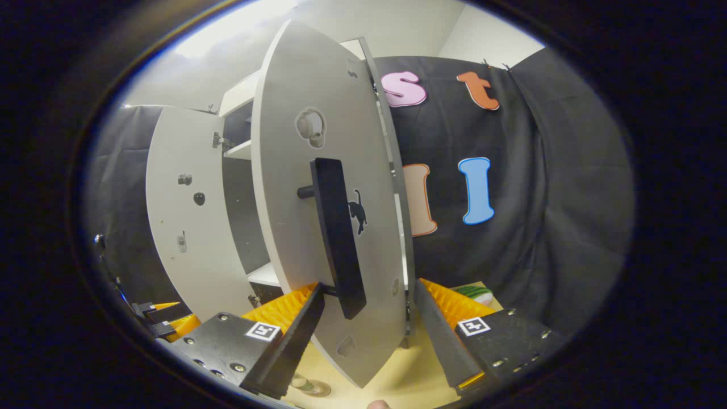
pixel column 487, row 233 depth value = 61.2 cm
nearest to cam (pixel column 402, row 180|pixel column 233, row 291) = pixel column 402, row 180
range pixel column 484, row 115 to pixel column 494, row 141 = 13.5 cm
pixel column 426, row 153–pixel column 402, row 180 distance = 40.5 cm
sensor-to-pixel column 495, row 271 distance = 61.6 cm
